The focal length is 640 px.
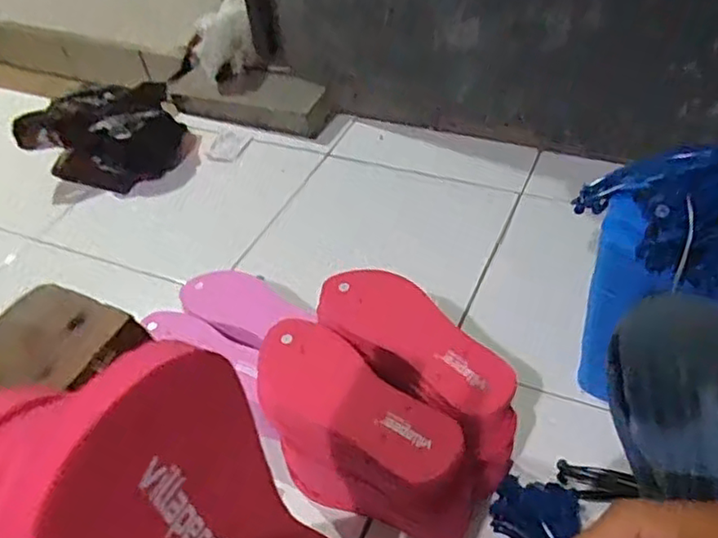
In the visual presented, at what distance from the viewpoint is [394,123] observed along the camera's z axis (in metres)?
1.257

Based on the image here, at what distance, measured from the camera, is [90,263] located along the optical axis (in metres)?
1.114

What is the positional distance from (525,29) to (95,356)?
3.112 feet

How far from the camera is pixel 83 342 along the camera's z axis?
0.795 feet

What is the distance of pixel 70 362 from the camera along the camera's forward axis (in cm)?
23.7

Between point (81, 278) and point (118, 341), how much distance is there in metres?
0.933

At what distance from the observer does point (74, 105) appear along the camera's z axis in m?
1.273

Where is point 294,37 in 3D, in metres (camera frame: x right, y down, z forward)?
(-0.120, -0.437, 1.216)

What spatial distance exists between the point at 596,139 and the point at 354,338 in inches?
28.45

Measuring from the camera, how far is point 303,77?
1.308 metres

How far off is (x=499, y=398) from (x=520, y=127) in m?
0.733

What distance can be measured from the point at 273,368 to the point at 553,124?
2.610ft

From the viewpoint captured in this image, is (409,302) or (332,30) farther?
(332,30)

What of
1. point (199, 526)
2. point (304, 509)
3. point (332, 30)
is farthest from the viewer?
point (332, 30)

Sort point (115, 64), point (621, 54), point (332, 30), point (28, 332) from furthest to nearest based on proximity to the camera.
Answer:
1. point (115, 64)
2. point (332, 30)
3. point (621, 54)
4. point (28, 332)

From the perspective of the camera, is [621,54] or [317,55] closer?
[621,54]

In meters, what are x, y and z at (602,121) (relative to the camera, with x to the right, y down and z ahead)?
(0.439, -0.266, 1.123)

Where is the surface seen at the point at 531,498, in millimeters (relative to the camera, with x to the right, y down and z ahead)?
(195, 259, 709)

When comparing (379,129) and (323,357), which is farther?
(379,129)

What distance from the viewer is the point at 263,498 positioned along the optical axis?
0.792 feet

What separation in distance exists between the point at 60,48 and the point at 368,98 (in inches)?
37.81

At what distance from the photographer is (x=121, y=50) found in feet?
5.346

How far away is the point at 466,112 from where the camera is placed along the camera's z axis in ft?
3.878
